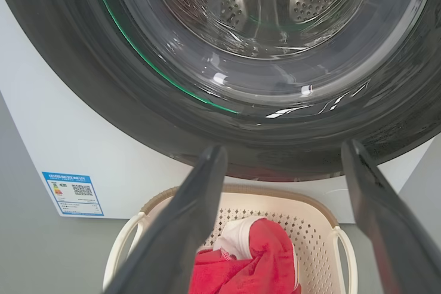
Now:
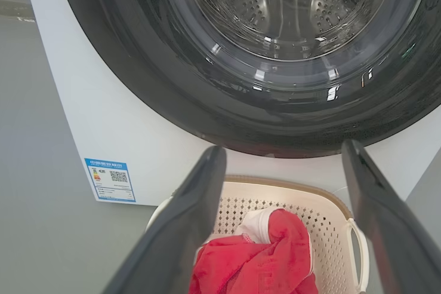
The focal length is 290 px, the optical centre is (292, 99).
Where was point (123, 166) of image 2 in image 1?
[87, 179]
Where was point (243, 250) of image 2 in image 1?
[221, 269]
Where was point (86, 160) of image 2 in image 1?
[44, 174]
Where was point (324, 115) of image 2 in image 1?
[307, 120]
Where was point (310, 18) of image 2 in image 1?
[290, 12]
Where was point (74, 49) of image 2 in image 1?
[18, 53]
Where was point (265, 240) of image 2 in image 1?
[246, 254]
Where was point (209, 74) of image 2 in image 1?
[176, 78]
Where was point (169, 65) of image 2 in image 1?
[129, 69]
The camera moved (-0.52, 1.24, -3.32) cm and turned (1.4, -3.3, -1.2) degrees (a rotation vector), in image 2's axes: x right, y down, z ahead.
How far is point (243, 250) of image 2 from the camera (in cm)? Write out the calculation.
Match in image 1: (221, 269)
Lens distortion: small
Corrected for the turn = (221, 269) rotated by (-1.4, 3.3, 1.2) degrees = (234, 275)
Parallax in y = 275 - 250 = 25 px
Pixels from centre = 275 - 99 = 176 px
Depth = (focal length * move down - pixels from centre * move ahead) / parallax = (290 * 1.24 - 176 * (-3.32)) / 25 = (359.6 - (-584.32)) / 25 = 943.92 / 25 = 37.8 cm
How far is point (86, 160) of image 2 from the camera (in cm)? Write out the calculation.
Match in image 1: (44, 174)
Lens distortion: too large to triangulate
Estimated depth ≈ 44.5 cm
